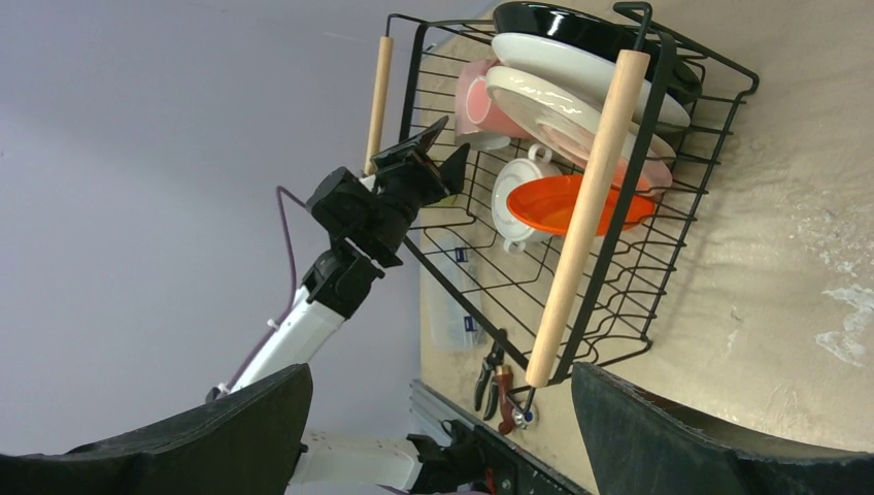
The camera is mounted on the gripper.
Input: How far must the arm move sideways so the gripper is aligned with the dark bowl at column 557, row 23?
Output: Right by 9.2 cm
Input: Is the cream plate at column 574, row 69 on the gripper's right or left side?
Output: Right
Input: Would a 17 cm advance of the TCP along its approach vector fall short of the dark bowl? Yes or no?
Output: Yes
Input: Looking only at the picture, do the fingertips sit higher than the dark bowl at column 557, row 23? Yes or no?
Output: No
